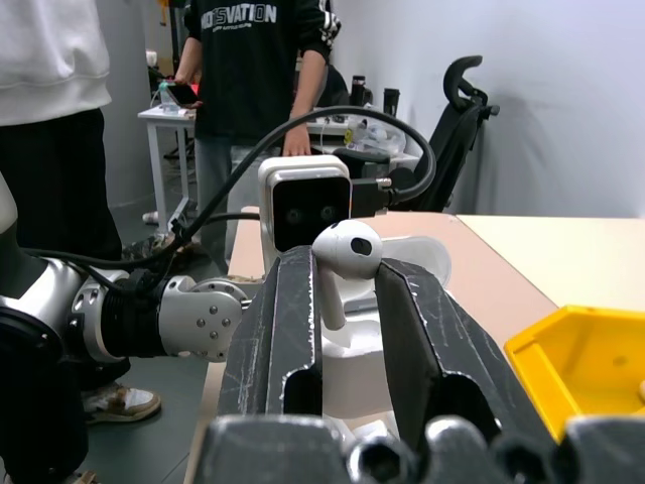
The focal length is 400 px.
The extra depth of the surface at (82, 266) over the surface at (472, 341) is 8 in.
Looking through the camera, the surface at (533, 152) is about 41 in away.
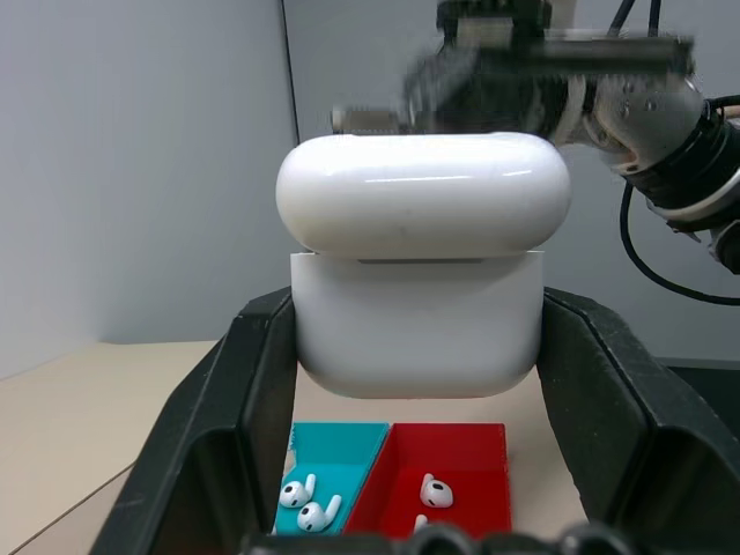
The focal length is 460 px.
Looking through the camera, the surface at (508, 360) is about 3 in away.
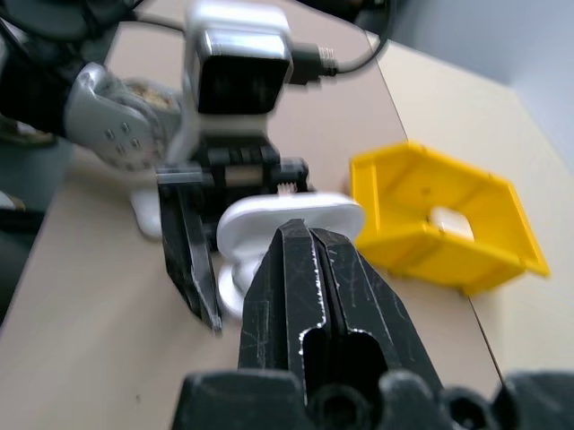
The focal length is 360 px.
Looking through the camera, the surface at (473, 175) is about 15 in away.
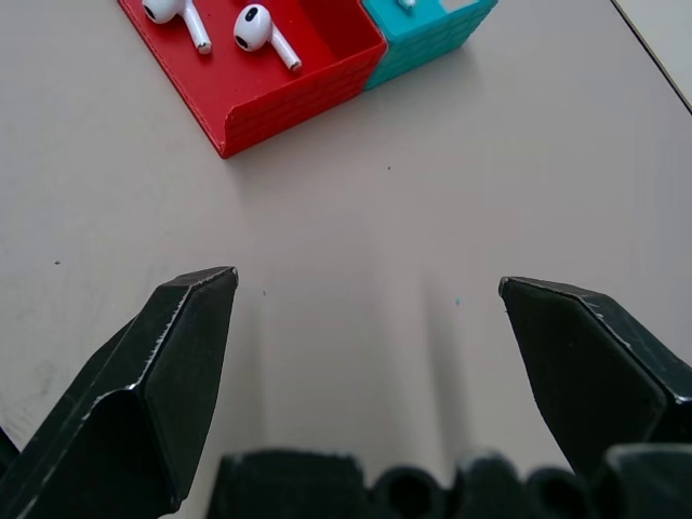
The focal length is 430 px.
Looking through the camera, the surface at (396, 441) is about 6 in away.
